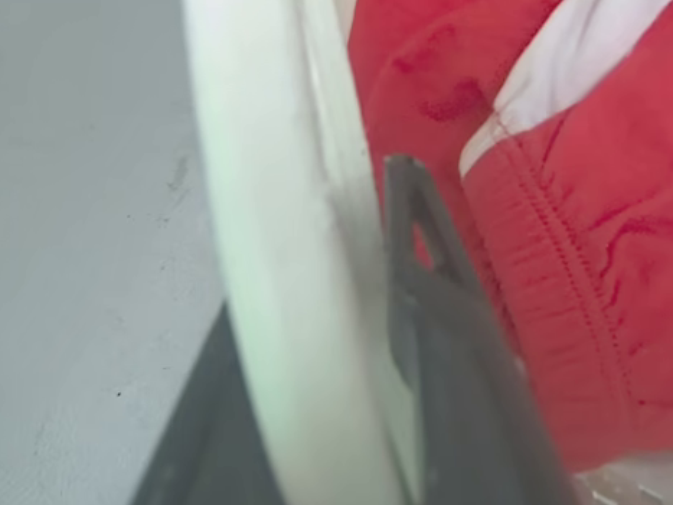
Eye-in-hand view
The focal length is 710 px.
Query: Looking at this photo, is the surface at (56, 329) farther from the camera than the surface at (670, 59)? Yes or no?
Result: Yes.
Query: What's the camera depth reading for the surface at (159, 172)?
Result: 425 millimetres.
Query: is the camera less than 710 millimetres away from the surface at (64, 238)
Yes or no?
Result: Yes.
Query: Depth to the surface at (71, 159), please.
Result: 455 millimetres.
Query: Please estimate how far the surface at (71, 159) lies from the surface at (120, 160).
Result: 36 millimetres.
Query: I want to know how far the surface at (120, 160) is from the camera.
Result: 445 millimetres.
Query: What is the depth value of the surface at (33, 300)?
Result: 436 millimetres.
